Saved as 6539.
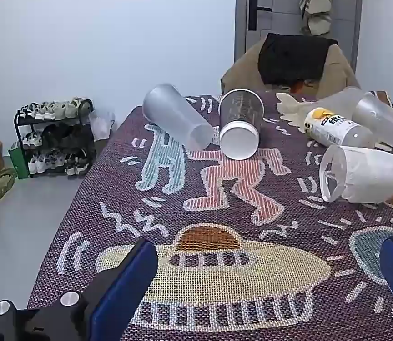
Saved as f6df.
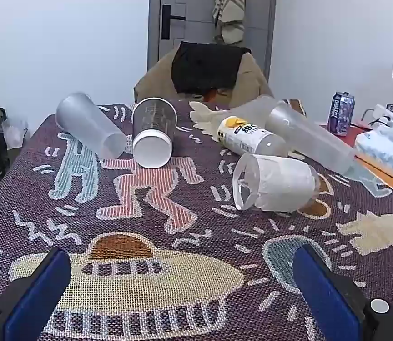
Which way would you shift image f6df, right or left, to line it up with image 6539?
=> right
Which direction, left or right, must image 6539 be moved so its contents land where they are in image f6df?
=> left
